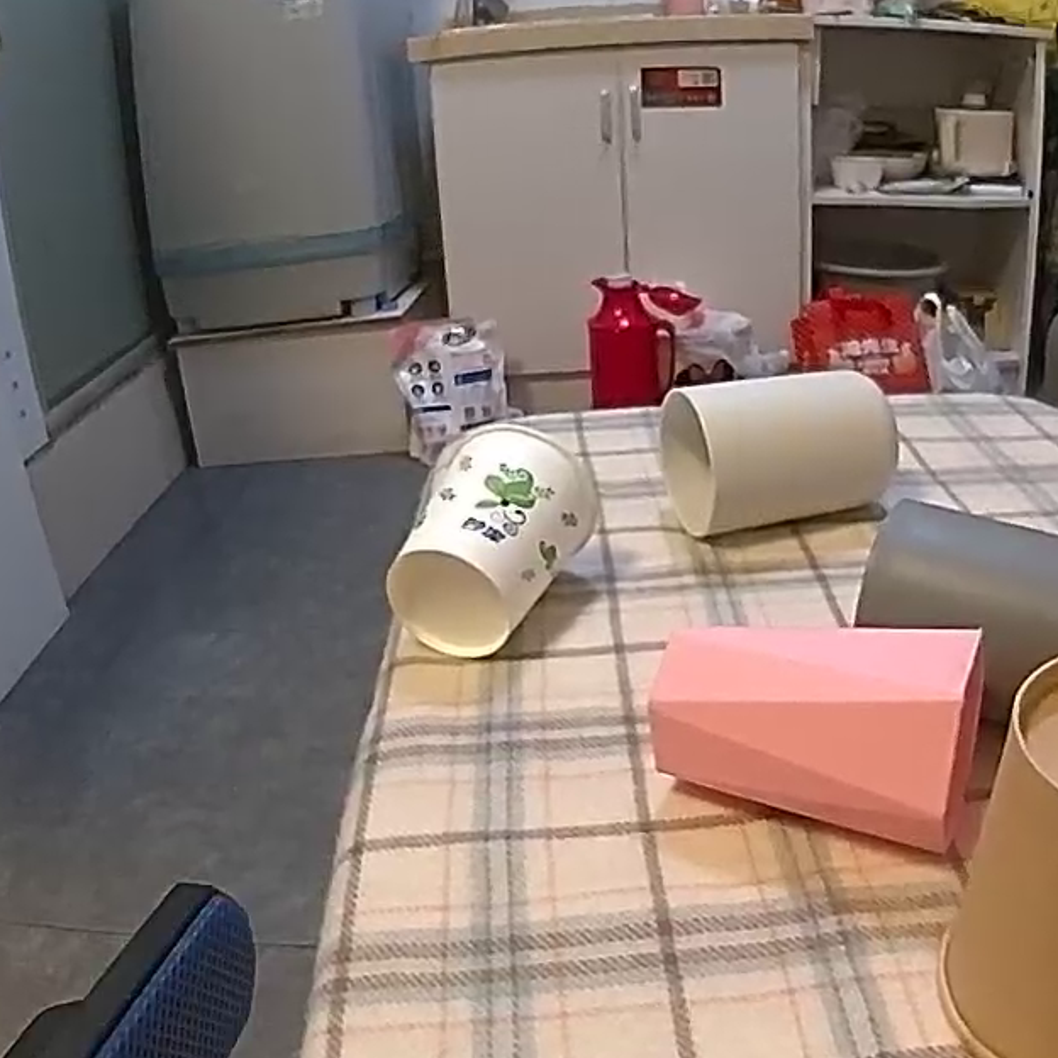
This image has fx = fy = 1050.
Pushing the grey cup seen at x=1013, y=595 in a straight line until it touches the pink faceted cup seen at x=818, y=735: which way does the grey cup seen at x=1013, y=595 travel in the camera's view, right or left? left
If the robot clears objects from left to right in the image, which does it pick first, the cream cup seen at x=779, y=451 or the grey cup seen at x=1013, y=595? the cream cup
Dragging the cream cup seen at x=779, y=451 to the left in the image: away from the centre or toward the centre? toward the centre
